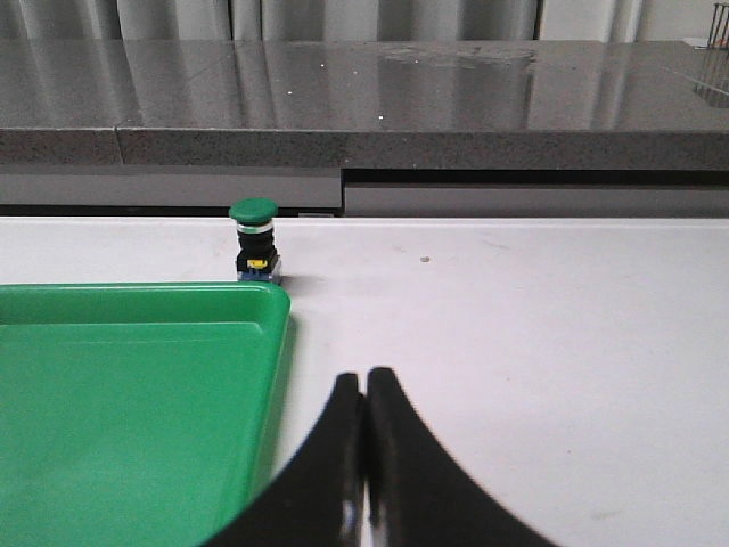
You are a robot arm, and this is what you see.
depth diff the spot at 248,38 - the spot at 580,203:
0.519m
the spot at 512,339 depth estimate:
0.420m
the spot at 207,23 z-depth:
1.111m
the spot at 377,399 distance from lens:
0.098m
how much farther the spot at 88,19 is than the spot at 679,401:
0.780m
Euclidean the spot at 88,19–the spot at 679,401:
1.229m
